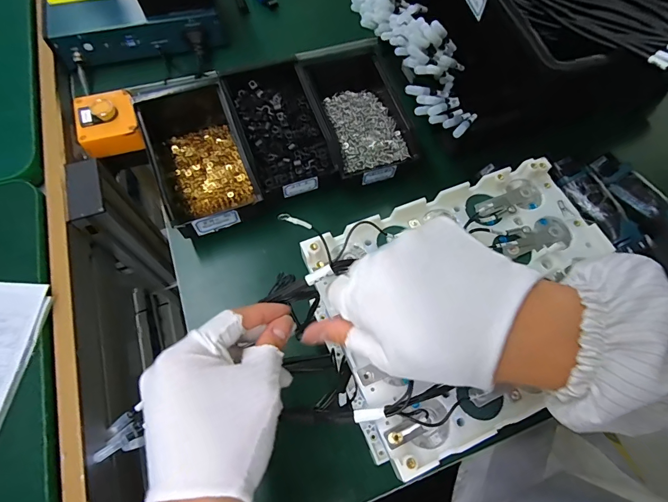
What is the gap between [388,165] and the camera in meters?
0.469

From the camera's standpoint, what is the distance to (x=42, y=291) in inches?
15.13

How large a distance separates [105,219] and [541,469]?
58.0 centimetres

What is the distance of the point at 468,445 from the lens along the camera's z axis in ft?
0.767

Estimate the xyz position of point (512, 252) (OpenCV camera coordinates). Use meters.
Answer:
(0.145, 0.001, 0.301)

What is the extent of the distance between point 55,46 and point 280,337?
1.813ft

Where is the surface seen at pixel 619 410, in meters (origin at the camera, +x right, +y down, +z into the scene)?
(0.127, 0.071, 0.162)

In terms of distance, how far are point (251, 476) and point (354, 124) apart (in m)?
0.418

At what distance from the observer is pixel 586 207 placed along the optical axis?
462mm

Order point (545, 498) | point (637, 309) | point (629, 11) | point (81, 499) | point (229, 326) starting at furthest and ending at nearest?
point (629, 11) > point (545, 498) > point (81, 499) > point (229, 326) > point (637, 309)

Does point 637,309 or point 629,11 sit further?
point 629,11

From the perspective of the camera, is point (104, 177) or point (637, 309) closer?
point (637, 309)

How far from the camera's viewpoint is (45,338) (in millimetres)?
373

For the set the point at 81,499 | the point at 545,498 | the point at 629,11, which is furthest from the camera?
the point at 629,11

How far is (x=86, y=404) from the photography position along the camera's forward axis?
358 millimetres

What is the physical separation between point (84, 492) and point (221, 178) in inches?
13.58

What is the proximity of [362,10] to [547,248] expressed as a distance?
1.254 feet

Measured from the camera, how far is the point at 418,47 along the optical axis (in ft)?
1.375

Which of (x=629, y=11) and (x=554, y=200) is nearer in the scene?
(x=554, y=200)

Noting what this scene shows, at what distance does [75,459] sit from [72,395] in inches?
2.18

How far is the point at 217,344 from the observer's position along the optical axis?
23.2 centimetres

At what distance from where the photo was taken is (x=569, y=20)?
43.6 cm

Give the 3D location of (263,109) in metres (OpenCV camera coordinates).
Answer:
(-0.086, -0.174, 0.477)
